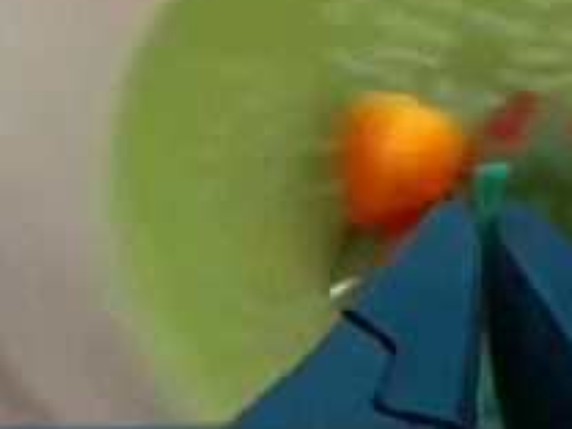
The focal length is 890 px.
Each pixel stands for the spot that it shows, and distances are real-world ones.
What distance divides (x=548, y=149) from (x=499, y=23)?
0.037m

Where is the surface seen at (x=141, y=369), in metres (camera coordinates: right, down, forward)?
(-0.056, 0.061, 0.382)

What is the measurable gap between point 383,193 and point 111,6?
0.114 m

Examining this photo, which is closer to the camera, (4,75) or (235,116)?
(235,116)

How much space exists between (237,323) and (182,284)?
17 mm

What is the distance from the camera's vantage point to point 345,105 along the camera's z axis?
9.00 inches

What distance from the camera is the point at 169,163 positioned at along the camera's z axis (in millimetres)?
190

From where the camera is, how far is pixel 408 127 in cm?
20.8

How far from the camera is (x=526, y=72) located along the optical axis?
228mm

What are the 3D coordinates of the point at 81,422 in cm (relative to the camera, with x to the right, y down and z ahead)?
(-7.8, 7.9, 37.6)

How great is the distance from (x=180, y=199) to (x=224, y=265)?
0.059 ft

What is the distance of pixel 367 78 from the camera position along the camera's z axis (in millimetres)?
230

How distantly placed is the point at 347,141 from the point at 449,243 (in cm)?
12.6

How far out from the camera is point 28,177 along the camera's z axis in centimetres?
25.4

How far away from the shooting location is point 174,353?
6.44 inches

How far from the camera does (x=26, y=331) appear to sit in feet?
1.284

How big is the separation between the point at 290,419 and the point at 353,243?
0.160m

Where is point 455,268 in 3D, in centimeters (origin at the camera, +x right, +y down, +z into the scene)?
(1.6, 0.5, 8.5)

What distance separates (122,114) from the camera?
177mm
